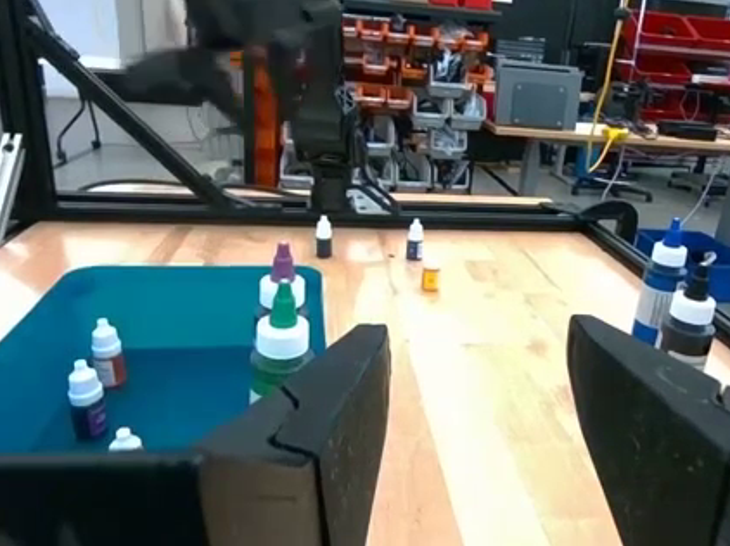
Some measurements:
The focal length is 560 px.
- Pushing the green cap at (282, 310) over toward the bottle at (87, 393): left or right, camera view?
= left
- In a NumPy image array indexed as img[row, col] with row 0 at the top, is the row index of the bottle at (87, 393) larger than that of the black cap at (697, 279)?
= yes
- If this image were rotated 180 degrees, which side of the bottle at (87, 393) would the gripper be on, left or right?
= left
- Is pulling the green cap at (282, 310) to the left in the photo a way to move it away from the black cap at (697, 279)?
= yes
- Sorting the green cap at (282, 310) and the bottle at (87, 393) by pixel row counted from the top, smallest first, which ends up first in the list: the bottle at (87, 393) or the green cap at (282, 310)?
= the green cap
